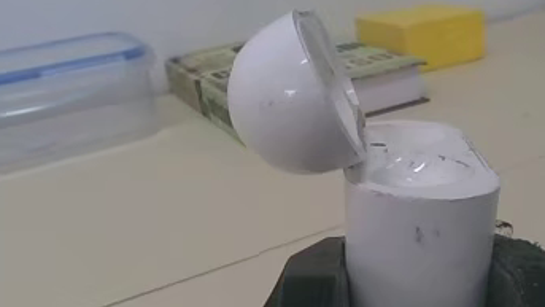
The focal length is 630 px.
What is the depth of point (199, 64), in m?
0.59
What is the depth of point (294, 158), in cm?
7.7
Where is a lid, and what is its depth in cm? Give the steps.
Pixel: (291, 101)
Edges: (259, 32), (323, 170)
Size in pixels = sqrt((323 - 259)**2 + (170 - 32)**2) = 152 px
Actual size ~ 1.9 cm
Distance from the camera = focal length * actual size / size in pixels = 630 * 1.9 / 152 = 7.9 cm
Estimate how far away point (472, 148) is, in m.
0.09
